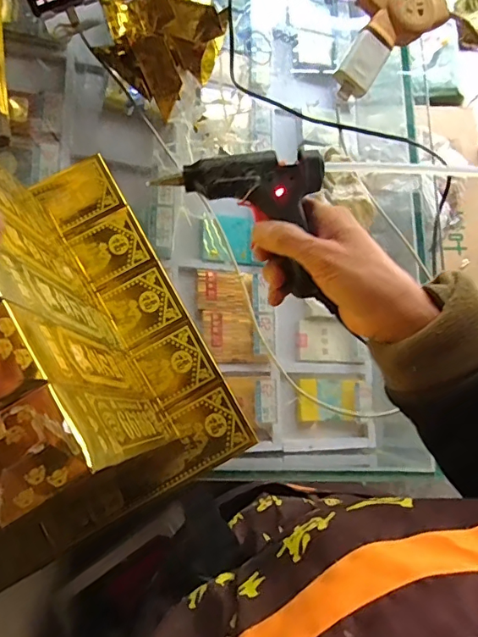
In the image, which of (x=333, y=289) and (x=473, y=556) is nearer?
(x=473, y=556)

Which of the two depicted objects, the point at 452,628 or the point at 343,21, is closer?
the point at 452,628

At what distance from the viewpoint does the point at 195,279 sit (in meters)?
0.62

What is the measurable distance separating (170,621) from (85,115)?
576 millimetres

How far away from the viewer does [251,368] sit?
61.6 centimetres

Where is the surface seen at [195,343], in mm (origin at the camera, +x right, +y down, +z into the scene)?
(-40, 23, 439)

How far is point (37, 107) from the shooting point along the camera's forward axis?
0.57 m

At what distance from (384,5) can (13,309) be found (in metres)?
0.50

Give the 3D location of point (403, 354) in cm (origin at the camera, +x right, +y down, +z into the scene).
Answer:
(10.6, 2.3, 30.4)

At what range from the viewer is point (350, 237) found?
0.32 m

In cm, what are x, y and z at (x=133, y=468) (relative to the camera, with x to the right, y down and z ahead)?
(-9.4, 13.2, 42.1)

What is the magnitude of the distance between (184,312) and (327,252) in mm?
177

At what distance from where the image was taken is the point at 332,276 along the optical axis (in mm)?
314

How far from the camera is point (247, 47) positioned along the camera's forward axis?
0.67 meters

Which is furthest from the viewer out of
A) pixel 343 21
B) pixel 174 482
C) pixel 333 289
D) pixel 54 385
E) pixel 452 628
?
pixel 343 21

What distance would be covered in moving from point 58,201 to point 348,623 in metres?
0.43

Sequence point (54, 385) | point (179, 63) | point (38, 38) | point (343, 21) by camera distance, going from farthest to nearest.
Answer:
point (343, 21)
point (38, 38)
point (179, 63)
point (54, 385)

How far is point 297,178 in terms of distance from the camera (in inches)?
13.40

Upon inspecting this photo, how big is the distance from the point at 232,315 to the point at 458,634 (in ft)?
1.55

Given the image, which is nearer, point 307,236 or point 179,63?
point 307,236

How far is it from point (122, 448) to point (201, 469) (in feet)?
0.62

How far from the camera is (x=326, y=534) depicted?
26.8cm

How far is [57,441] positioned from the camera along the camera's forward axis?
195 mm
